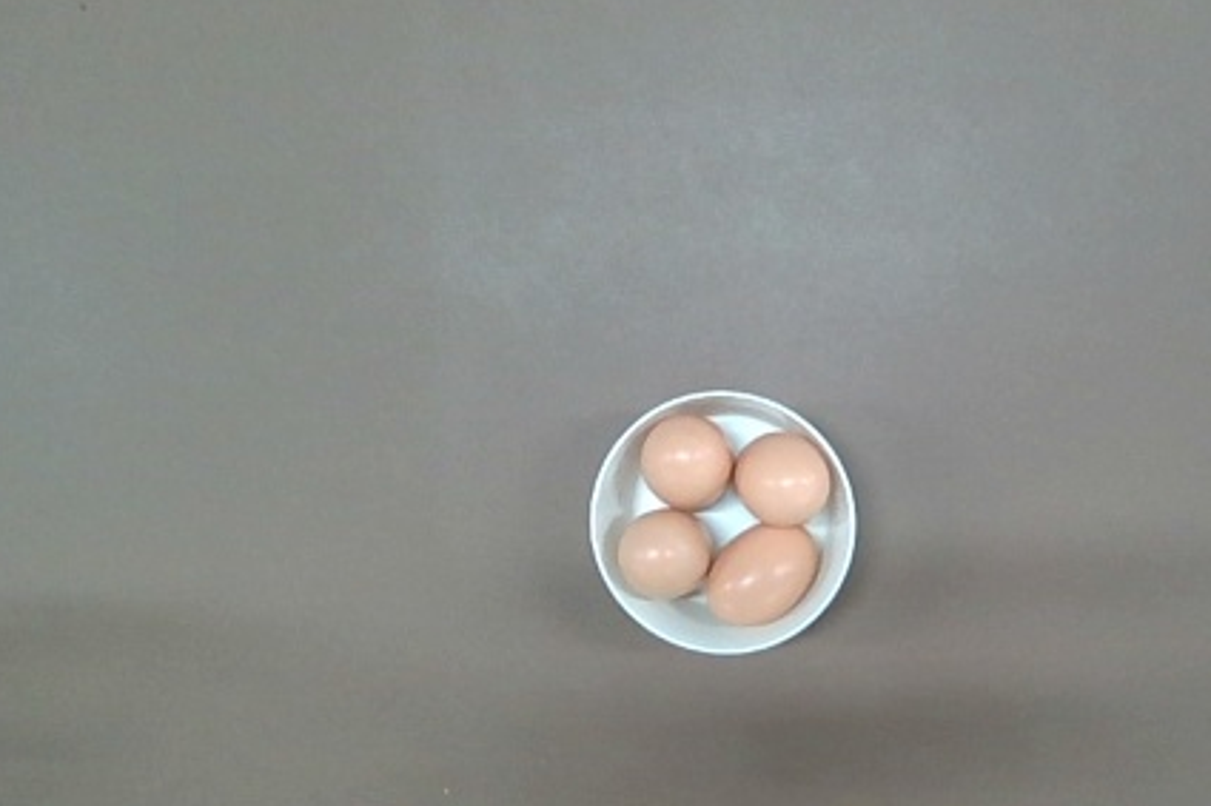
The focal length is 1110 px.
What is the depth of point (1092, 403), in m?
0.519
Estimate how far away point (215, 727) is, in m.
0.575
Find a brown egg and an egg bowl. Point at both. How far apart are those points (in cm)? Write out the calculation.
Brown egg: pixel (765, 571), depth ≈ 49.2 cm
Egg bowl: pixel (745, 420), depth ≈ 51.1 cm
Difference across the image ≈ 7.0 cm
Depth difference = 51.1 − 49.2 = 1.9 cm
Total distance = √(difference across the image² + depth difference²) = √(7.0² + 1.9²) = 7.3 cm
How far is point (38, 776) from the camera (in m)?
0.586
